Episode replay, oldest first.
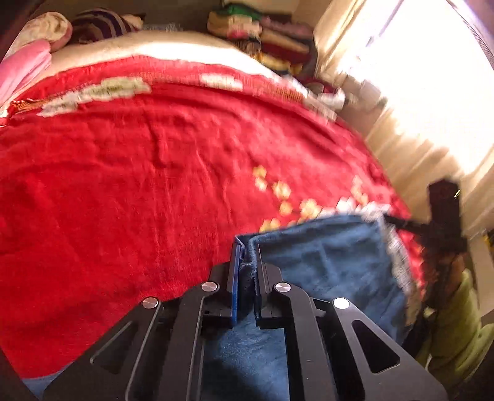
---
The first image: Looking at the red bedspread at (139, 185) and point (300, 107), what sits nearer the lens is the red bedspread at (139, 185).
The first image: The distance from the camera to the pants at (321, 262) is 0.15 m.
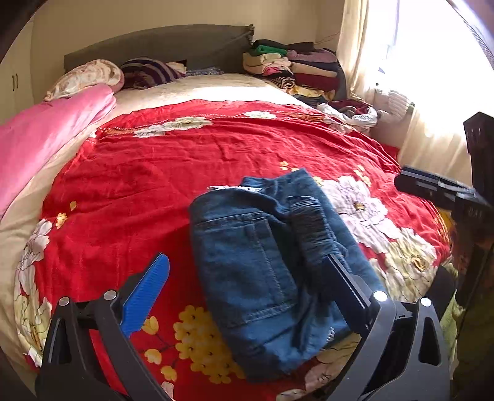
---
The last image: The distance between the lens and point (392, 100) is 1.09 m.
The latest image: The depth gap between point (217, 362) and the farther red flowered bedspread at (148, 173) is 0.16 m.
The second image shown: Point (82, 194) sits 0.23 m from the camera.
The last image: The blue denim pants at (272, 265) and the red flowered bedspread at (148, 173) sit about 0.25 m from each other.
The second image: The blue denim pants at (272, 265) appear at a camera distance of 0.15 m.
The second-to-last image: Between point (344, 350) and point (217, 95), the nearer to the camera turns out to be point (344, 350).
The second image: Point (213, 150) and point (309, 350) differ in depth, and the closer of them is point (309, 350).
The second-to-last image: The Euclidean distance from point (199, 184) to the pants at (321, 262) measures 0.13 m.
